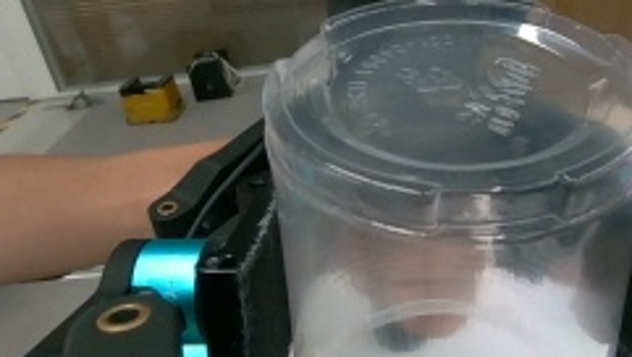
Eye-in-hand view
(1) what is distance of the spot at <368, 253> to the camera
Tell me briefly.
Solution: 7.0cm from the camera.
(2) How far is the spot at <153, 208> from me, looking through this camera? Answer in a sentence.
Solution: The depth is 15.3cm.
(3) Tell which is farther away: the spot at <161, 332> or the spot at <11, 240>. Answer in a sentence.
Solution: The spot at <11, 240> is more distant.
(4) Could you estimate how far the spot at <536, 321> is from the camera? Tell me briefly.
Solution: Approximately 7.2cm.
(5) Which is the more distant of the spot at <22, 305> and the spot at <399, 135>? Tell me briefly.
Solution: the spot at <22, 305>
